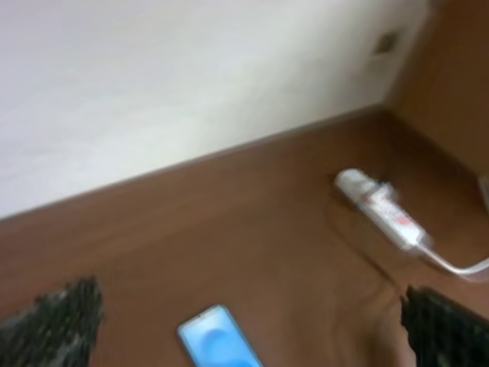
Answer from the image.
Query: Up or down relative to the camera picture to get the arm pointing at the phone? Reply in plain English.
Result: Down, in the image.
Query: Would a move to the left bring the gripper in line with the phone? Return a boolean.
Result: true
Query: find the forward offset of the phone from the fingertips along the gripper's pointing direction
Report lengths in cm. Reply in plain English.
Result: The phone: 23.4 centimetres.
